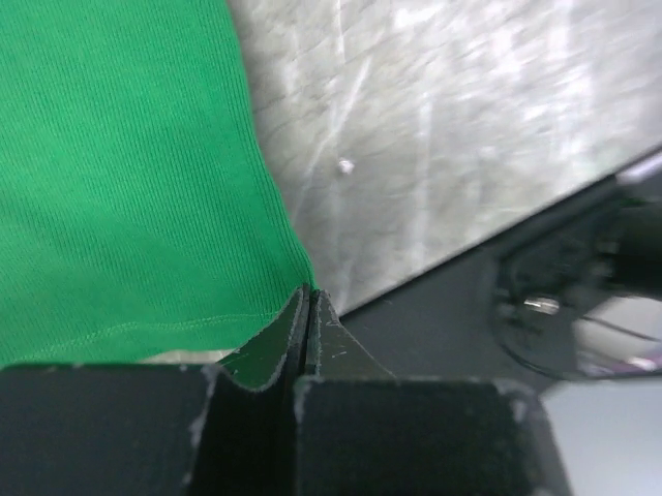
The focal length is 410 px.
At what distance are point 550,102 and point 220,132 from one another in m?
0.199

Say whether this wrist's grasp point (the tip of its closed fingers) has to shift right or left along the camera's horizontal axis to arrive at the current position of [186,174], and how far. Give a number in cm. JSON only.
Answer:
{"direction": "left", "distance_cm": 5.4}

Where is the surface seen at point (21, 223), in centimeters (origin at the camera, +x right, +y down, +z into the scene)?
(-12.2, -1.1, 15.8)

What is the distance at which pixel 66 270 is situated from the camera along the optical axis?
16.5 cm

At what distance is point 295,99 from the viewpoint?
7.58 inches

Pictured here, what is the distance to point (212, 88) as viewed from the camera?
0.166m

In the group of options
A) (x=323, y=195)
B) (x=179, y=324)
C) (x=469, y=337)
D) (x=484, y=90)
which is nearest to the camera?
(x=179, y=324)

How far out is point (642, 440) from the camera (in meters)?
0.332

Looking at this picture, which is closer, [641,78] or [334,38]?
[334,38]

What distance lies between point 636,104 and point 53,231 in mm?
345

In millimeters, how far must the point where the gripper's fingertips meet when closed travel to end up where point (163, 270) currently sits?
71

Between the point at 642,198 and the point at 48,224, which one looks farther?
the point at 642,198

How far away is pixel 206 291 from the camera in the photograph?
0.593 feet

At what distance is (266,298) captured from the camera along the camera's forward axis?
0.186 meters

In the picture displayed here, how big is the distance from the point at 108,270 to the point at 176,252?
2.8 centimetres

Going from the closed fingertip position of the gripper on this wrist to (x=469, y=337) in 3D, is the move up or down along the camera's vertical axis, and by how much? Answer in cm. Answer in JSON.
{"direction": "down", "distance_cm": 3.6}

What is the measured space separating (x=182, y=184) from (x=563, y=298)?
0.787 feet

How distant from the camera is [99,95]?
0.159 m

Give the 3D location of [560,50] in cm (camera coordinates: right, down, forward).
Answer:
(13.8, -12.0, 23.9)

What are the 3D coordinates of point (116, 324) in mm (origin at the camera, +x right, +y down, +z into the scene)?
(-94, 33, 177)

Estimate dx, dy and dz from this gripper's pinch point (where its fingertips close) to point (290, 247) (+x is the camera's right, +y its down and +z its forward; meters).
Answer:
(-0.011, -0.019, 0.029)

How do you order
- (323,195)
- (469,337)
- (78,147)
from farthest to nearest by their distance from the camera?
(469,337) → (323,195) → (78,147)

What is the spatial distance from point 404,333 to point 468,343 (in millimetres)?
47

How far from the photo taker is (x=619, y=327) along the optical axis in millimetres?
292

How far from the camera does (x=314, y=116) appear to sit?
0.197 metres

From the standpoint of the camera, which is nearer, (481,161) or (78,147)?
(78,147)
